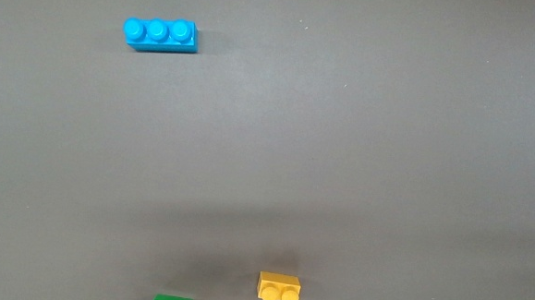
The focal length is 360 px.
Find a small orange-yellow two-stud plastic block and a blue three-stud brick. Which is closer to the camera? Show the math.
Small orange-yellow two-stud plastic block: at (274, 286), depth ≈ 55.6 cm
Blue three-stud brick: at (156, 35), depth ≈ 47.9 cm
Depths: 47.9 < 55.6
Answer: blue three-stud brick
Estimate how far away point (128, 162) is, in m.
0.556
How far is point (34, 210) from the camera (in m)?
0.570
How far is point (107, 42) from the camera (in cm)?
52.5
